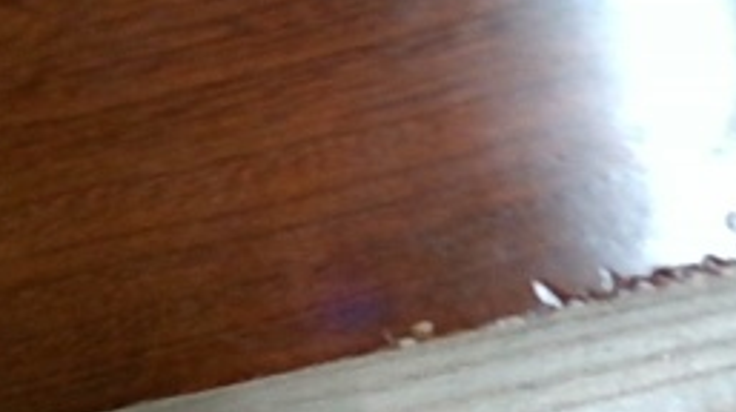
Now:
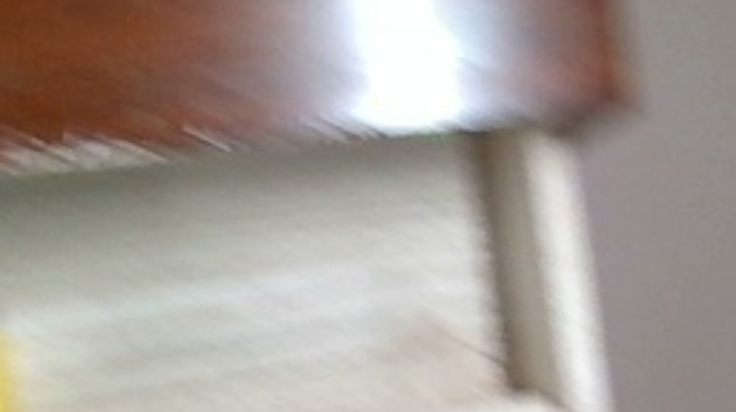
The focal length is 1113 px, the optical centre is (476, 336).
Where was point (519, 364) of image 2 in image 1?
out of view
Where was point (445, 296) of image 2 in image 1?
out of view
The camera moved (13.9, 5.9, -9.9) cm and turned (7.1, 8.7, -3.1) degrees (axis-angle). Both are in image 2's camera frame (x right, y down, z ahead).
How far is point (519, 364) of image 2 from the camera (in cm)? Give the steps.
In image 1: out of view, so can't triangulate
Depth by eye ≈ 40.0 cm
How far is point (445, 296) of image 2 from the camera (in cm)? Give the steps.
In image 1: out of view, so can't triangulate
Depth by eye ≈ 40.1 cm
